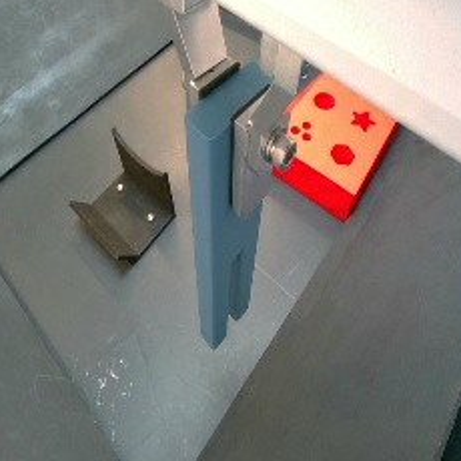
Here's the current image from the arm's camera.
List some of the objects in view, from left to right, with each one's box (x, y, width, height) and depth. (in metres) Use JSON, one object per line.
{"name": "black curved bracket", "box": [70, 128, 104, 135], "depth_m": 0.497}
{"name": "red shape sorter box", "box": [275, 74, 122, 146], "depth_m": 0.472}

